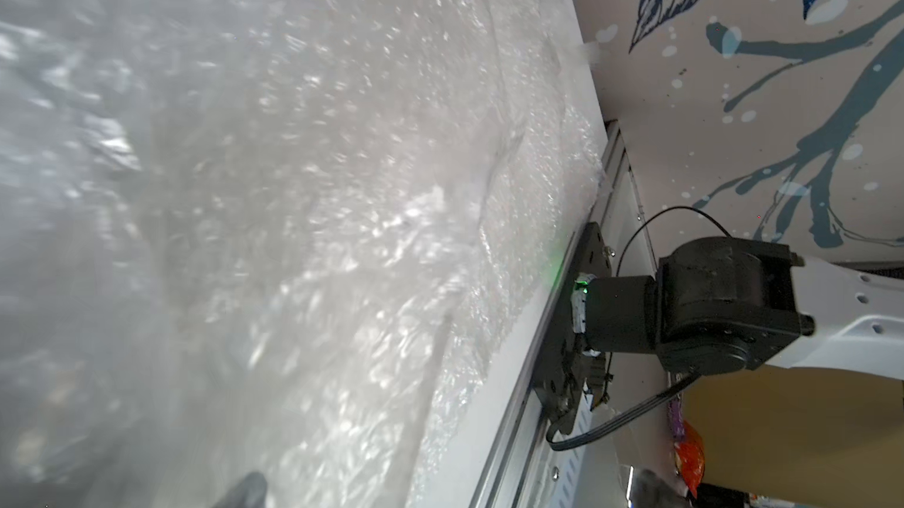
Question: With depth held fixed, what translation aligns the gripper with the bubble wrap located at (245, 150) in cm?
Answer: left: 6.8 cm and up: 6.0 cm

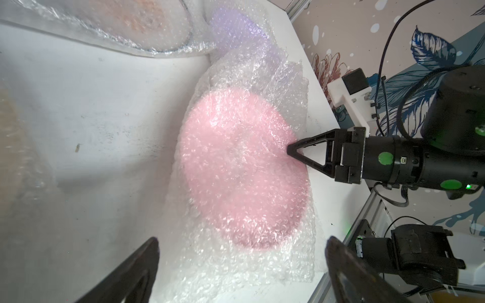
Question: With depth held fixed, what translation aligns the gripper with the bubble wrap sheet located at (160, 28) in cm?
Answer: left: 12.0 cm and up: 12.2 cm

